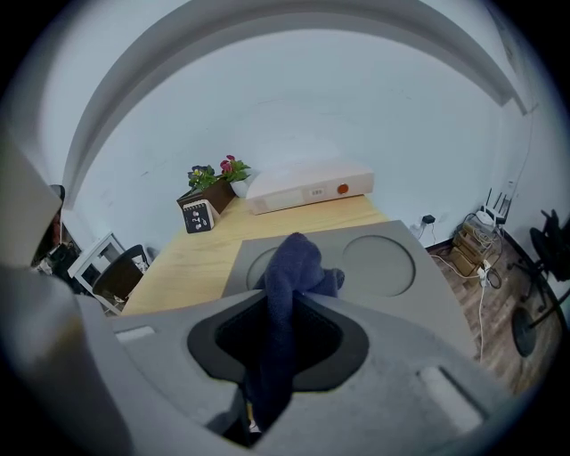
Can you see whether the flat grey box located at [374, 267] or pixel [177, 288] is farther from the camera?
Looks like pixel [177, 288].

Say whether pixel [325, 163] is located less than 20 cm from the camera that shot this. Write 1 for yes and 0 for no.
0

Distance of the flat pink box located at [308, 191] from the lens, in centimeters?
It's 31.0 cm away.

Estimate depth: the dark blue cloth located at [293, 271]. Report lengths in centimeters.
10.0 cm or so.

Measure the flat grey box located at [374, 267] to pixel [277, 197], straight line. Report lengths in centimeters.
Approximately 25.4 cm.

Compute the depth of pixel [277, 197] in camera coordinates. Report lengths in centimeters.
It's 32.1 cm away.

